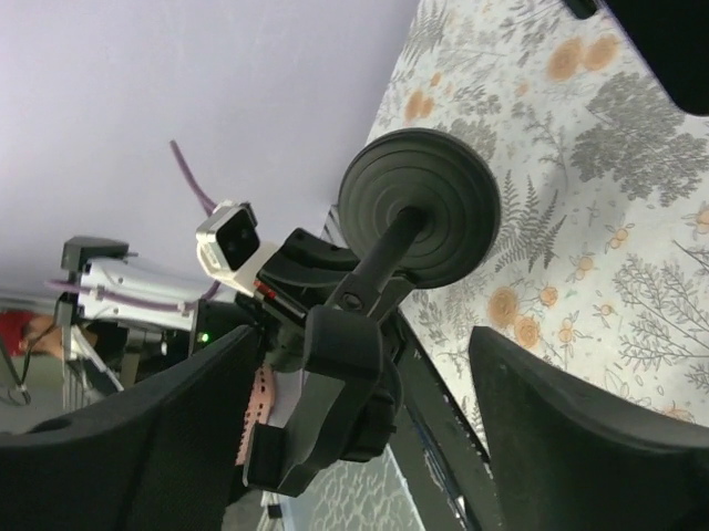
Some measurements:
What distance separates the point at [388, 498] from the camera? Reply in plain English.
That's 572 mm.
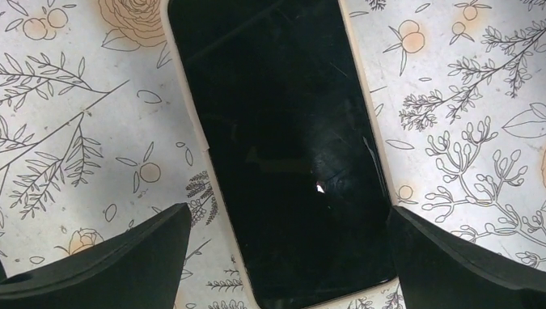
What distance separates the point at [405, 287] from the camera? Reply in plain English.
That's 124 mm.
